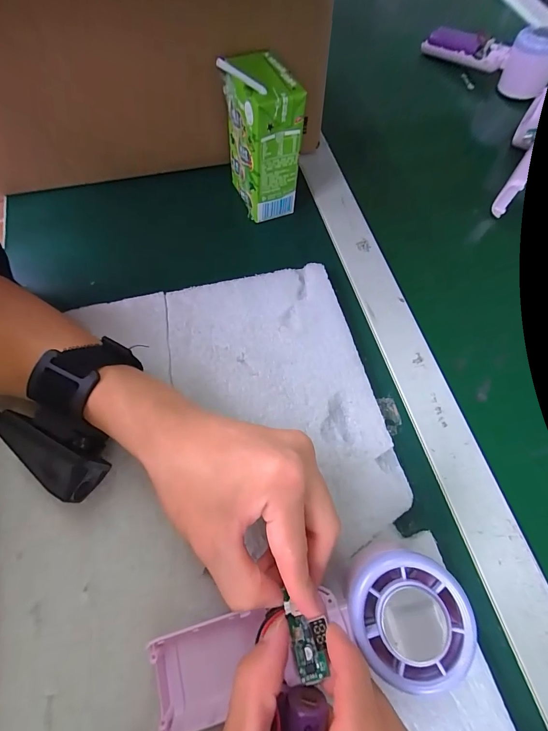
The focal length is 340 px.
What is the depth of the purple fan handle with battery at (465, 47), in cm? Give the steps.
Opposite edges: (427, 37), (506, 61)
True span ≈ 11.2 cm
Span in pixels = √((506 - 427)² + (61 - 37)²) = 83 px
Distance = focal length · true span / span in pixels = 340 · 11.2 / 83 = 45.9 cm
